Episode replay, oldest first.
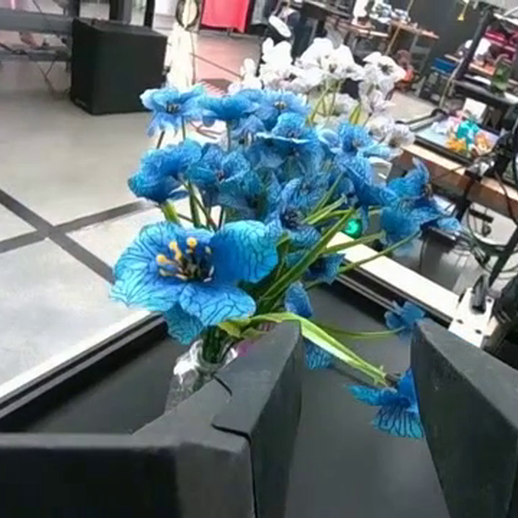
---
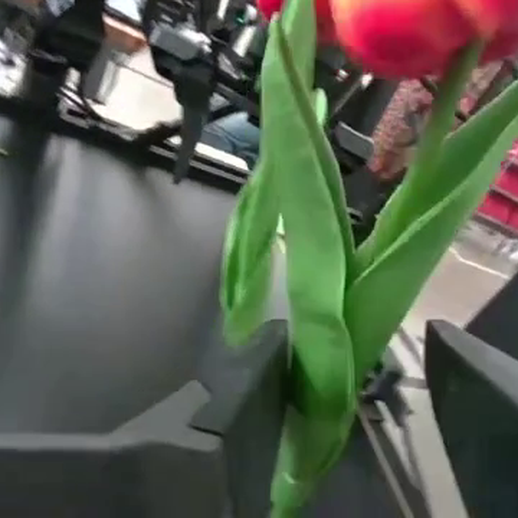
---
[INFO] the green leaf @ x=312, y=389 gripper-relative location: 1 cm left, 1 cm down and 1 cm back
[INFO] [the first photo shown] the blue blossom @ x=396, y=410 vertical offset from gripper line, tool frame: 3 cm down
